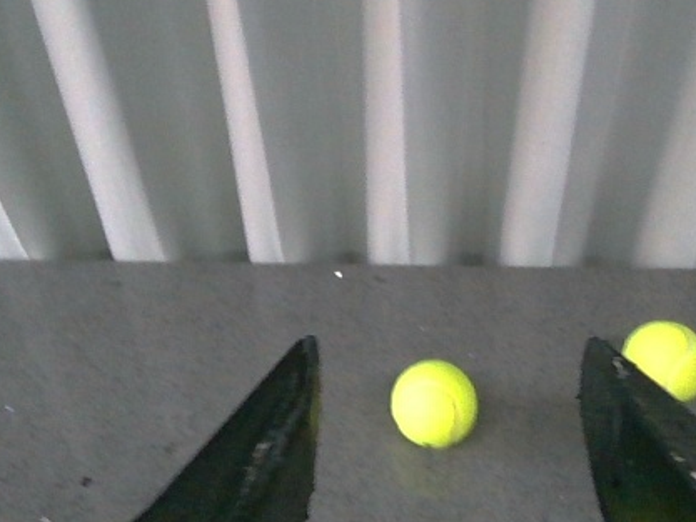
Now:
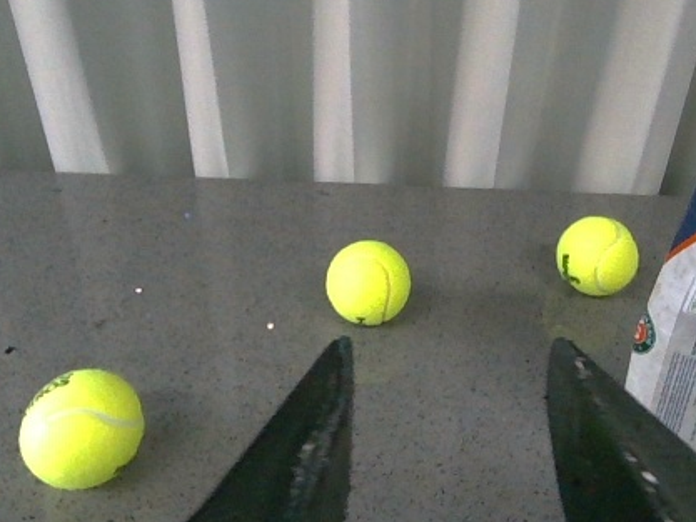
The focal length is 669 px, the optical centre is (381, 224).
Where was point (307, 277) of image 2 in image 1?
[370, 385]
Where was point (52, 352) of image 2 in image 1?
[126, 483]
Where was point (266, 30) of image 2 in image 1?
[318, 122]
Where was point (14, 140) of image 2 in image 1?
[73, 228]
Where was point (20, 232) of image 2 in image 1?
[86, 337]
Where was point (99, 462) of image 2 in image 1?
out of view
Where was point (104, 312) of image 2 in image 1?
[173, 433]
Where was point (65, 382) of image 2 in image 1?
out of view
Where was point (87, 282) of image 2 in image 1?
[154, 397]
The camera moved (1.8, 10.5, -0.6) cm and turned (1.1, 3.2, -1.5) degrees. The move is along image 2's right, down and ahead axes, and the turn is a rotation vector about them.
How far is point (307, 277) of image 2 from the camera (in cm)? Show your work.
Match in image 1: (370, 385)
Lens distortion: small
Corrected for the turn = (370, 385) rotated by (-1.1, -3.2, 1.5) degrees = (328, 398)
Parallax in y = 398 − 277 = 121 px
Pixels from centre = 398 − 224 = 174 px
Depth = (focal length × move down − pixels from centre × move ahead) ÷ parallax = (669 × 10.5 − 174 × (-0.6)) ÷ 121 = (7024.5 − (-104.4)) ÷ 121 = 7128.9 ÷ 121 = 58.9 cm
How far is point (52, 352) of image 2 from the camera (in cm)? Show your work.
Match in image 1: (126, 483)
Lens distortion: small
Corrected for the turn = (126, 483) rotated by (-1.1, -3.2, 1.5) degrees = (73, 497)
Parallax in y = 497 − 352 = 145 px
Pixels from centre = 497 − 224 = 273 px
Depth = (focal length × move down − pixels from centre × move ahead) ÷ parallax = (669 × 10.5 − 273 × (-0.6)) ÷ 145 = (7024.5 − (-163.8)) ÷ 145 = 7188.3 ÷ 145 = 49.6 cm
